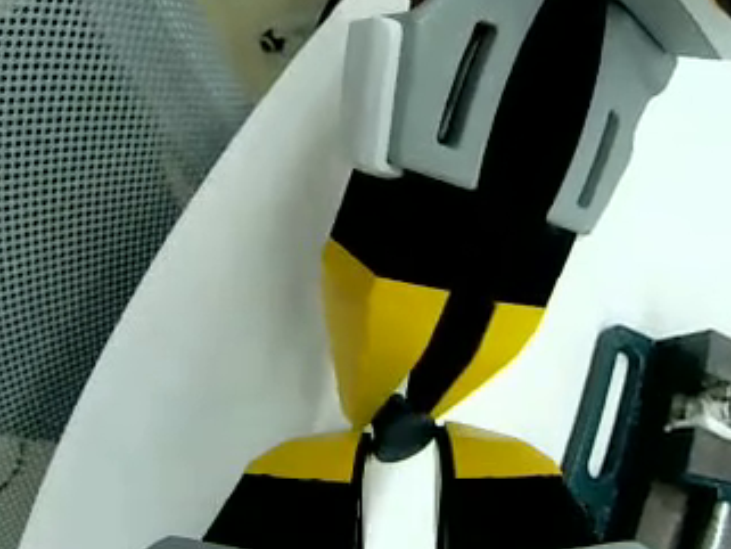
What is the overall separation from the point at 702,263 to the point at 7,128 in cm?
33.0

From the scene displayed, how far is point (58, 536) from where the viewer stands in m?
0.141

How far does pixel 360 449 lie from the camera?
10.3cm

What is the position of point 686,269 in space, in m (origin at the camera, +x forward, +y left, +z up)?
(0.217, -0.170, -0.003)

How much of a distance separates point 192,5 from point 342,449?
6.66 inches

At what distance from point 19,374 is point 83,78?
12.6 centimetres

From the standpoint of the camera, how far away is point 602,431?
18.4 centimetres

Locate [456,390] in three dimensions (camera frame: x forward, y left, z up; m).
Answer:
(0.125, -0.024, -0.031)

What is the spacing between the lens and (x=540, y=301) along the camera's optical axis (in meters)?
0.122

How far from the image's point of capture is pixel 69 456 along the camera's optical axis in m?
0.152

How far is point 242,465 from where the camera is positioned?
16.4 centimetres

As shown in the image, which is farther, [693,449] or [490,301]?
[693,449]

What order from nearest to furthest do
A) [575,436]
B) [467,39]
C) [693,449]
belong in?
1. [467,39]
2. [693,449]
3. [575,436]

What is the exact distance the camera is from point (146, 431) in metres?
0.161

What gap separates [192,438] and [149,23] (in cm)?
15.7

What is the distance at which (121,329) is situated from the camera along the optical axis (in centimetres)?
17.1

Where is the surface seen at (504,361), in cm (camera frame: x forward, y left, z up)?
(12.6, -3.7, -2.4)

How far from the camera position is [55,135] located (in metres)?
0.151

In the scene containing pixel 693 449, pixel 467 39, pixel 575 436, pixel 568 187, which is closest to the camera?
pixel 467 39

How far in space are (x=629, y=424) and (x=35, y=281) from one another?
0.256 m

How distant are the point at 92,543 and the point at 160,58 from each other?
0.194 meters

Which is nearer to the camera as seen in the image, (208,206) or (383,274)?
(383,274)
